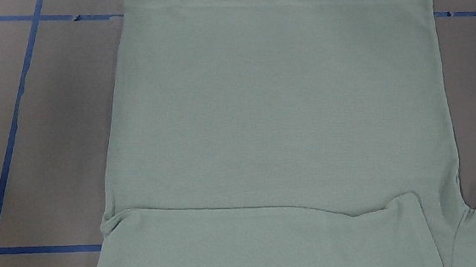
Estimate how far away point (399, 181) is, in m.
0.880
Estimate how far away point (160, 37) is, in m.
0.968
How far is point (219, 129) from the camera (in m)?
0.905
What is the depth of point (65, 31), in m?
0.967
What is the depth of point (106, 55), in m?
0.954
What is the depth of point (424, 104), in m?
0.935
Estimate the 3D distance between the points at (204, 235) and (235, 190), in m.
0.081
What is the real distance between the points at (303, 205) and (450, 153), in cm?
23.8
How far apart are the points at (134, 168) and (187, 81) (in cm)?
16.7
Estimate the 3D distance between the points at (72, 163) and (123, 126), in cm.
9.1
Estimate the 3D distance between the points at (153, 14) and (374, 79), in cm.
38.3
